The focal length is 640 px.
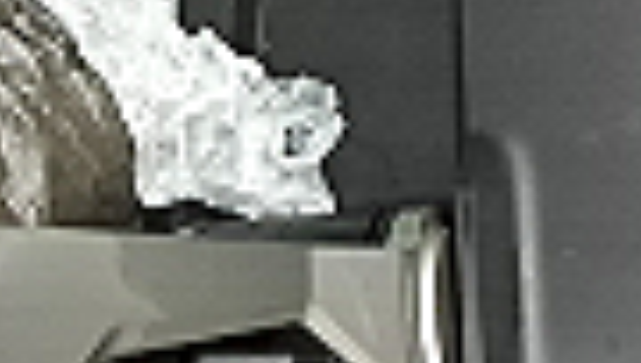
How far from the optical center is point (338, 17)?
52.0 cm

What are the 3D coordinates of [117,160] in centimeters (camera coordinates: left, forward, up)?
(10.4, 33.4, 1.1)

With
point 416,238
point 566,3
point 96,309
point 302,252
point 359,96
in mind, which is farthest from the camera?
point 359,96

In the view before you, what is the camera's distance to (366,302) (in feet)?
0.96

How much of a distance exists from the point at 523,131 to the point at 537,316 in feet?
0.37

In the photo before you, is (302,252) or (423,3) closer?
(302,252)

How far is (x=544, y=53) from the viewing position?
0.41 metres

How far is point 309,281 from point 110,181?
0.440ft

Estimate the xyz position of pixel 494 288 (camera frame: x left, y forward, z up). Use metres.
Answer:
(-0.102, 0.370, -0.063)

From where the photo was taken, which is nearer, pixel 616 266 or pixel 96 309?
pixel 96 309

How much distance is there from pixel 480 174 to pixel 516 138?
32 mm

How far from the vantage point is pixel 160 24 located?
35.3 cm

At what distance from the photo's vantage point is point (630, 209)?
0.37 meters

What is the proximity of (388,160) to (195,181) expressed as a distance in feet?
0.46

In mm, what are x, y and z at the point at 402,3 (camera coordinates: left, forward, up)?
(-62, 496, 135)

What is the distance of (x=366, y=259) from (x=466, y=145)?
14.1cm

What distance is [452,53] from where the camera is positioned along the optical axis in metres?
0.47

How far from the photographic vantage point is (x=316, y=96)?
45.3 centimetres

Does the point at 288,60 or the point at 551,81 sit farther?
the point at 288,60

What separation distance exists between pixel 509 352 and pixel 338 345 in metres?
0.14

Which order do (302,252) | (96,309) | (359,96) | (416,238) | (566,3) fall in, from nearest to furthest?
(96,309), (302,252), (416,238), (566,3), (359,96)

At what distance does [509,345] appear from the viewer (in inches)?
14.24

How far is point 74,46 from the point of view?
12.61 inches
